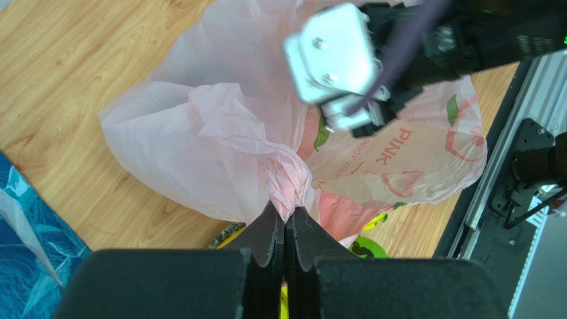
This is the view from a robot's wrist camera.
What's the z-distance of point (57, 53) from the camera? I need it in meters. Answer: 0.381m.
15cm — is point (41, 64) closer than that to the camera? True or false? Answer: False
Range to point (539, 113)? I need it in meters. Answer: Roughly 0.549m from the viewpoint.
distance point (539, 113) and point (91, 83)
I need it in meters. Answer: That's roughly 0.770m.
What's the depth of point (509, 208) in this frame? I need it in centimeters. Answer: Its depth is about 48.9cm.
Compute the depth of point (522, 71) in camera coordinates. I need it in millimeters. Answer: 566mm.
